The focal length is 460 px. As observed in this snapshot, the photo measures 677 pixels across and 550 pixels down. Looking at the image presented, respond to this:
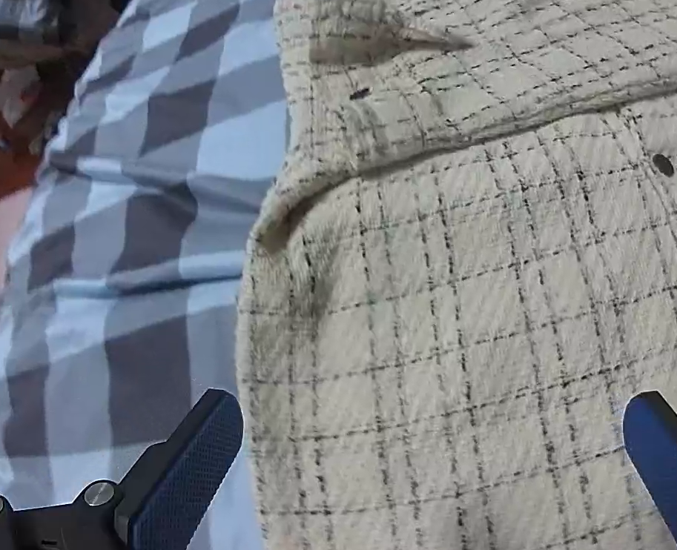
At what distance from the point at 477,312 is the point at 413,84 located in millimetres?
159

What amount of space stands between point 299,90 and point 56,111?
180.5 centimetres

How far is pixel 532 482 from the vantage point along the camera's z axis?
170 mm

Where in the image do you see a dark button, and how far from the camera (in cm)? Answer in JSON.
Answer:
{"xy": [663, 166], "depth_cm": 19.7}

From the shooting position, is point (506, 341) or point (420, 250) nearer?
point (506, 341)

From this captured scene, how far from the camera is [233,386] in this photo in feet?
0.808

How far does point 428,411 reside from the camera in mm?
199

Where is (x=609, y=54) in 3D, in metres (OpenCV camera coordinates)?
(0.166, -0.143, 0.229)

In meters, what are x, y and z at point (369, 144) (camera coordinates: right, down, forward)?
(0.017, -0.076, 0.262)

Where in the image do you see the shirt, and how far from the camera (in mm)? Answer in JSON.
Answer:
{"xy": [561, 220], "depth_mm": 209}

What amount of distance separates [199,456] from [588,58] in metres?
0.294

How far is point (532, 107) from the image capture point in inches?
9.39

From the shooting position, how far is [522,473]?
0.174 meters

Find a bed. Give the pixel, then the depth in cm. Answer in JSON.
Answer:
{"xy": [146, 161], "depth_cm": 36.2}

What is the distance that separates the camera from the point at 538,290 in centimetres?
20.1

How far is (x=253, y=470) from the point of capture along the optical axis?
0.212 m

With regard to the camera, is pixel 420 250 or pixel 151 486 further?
pixel 420 250

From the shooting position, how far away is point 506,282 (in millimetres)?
209

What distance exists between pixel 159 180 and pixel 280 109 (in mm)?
109

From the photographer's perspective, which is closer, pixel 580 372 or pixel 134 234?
pixel 580 372
